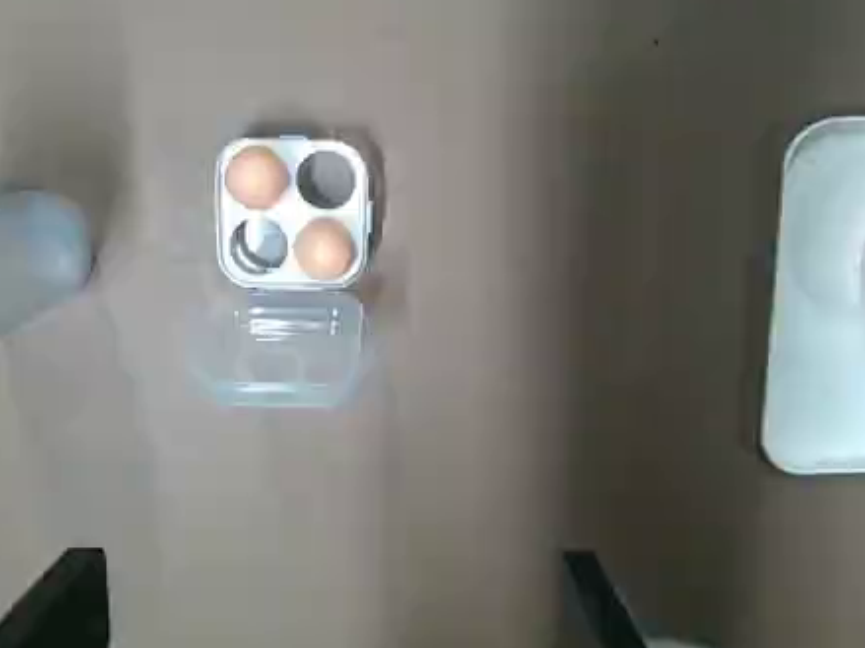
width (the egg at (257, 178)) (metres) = 0.038
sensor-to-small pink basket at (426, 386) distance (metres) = Not in the image
